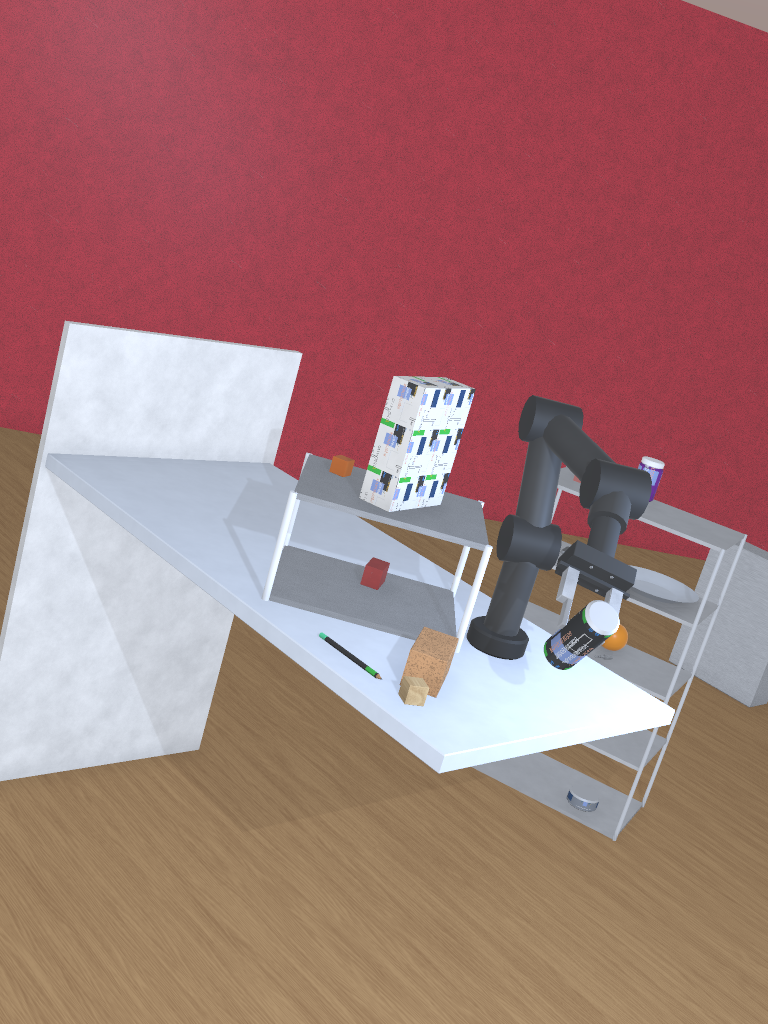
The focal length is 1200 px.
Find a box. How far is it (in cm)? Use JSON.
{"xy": [416, 442], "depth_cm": 194.5}
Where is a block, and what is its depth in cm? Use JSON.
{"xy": [413, 691], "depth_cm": 172.9}
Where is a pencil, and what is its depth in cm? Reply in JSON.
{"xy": [350, 656], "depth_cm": 182.9}
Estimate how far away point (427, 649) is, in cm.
179.4
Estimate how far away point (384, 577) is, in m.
2.17
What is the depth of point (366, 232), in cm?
525.8
